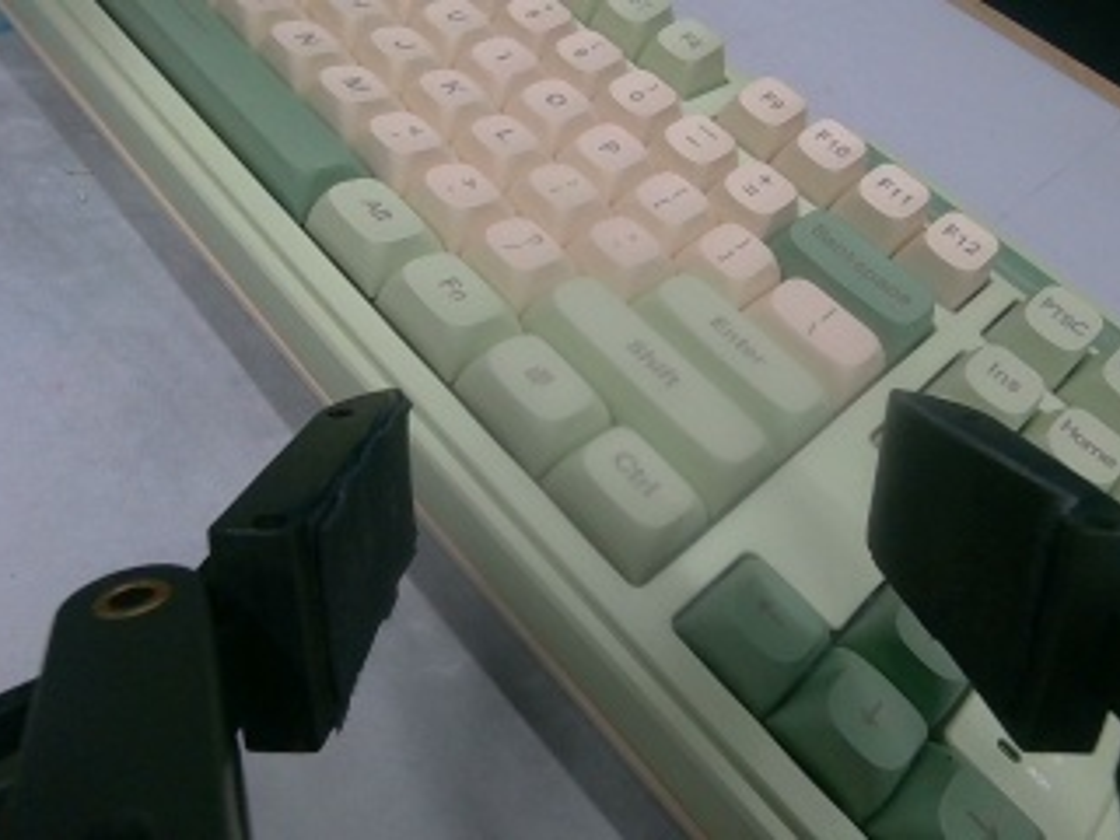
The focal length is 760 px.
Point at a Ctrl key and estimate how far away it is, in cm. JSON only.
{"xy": [624, 495], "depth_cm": 11.9}
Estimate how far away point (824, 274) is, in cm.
15.9
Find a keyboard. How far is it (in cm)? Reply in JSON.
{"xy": [540, 222], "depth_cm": 15.5}
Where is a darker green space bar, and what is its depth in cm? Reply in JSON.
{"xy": [253, 110], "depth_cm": 15.2}
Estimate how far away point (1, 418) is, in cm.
13.1
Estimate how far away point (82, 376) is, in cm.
13.9
